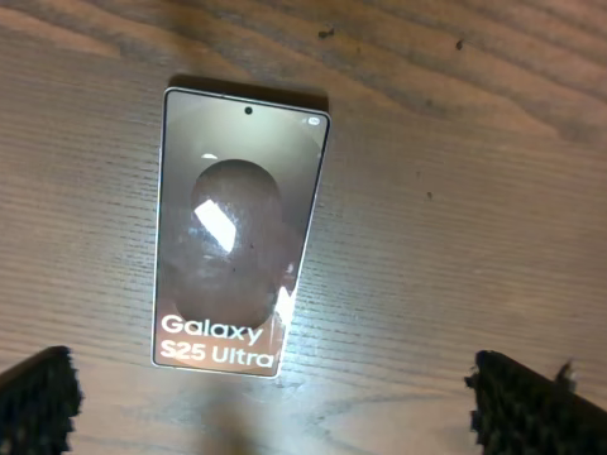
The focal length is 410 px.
Q: I'd like the distance from the camera to pixel (103, 27).
A: Pixel (103, 27) lies at roughly 17.3 centimeters from the camera.
Q: Checking: how far is pixel (138, 242) from my camera right now?
A: Pixel (138, 242) has a depth from the camera of 21.6 centimeters.
Q: farther from camera: pixel (564, 279) than pixel (90, 82)?
A: yes
Q: how far away is pixel (299, 291) from the camera in this shot
A: Pixel (299, 291) sits 23.9 centimeters from the camera.
Q: Judge whether pixel (98, 421) lies more than 10 centimeters away from the camera.
A: yes
Q: How far is pixel (564, 279) away from pixel (209, 413)?
A: distance from pixel (564, 279) to pixel (209, 413) is roughly 24.3 centimeters
Q: Estimate the camera's range to pixel (209, 413).
A: In camera coordinates, pixel (209, 413) has a depth of 27.3 centimeters.
Q: Give an estimate of the distance between pixel (138, 242) and pixel (299, 291).
A: Pixel (138, 242) and pixel (299, 291) are 9.3 centimeters apart.
